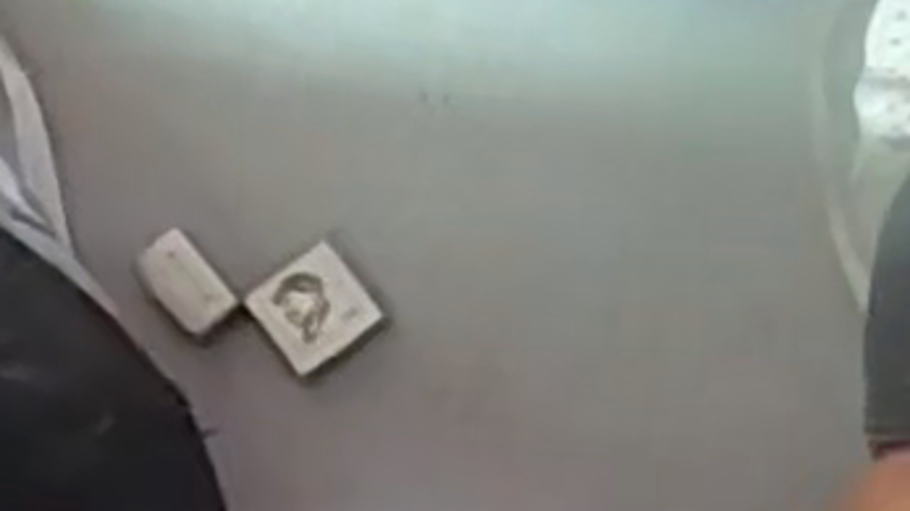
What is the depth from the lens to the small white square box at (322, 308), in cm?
64.5
